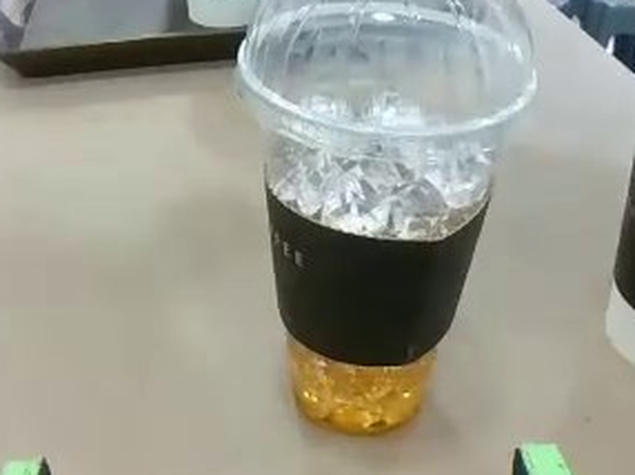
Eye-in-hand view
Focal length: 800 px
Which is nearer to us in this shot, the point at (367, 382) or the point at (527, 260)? The point at (367, 382), by the look of it.
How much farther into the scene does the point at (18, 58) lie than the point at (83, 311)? About 0.184 m further away.
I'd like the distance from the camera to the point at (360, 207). About 0.235 m from the camera.
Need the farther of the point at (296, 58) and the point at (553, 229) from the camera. The point at (553, 229), I'd say.
